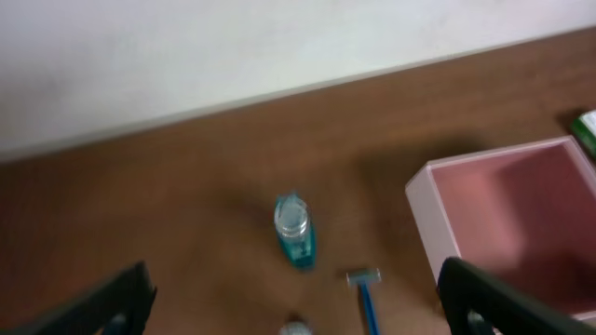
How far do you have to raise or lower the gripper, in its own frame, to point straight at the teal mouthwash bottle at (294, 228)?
down: 10 cm
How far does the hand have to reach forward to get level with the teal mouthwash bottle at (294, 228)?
~15 cm
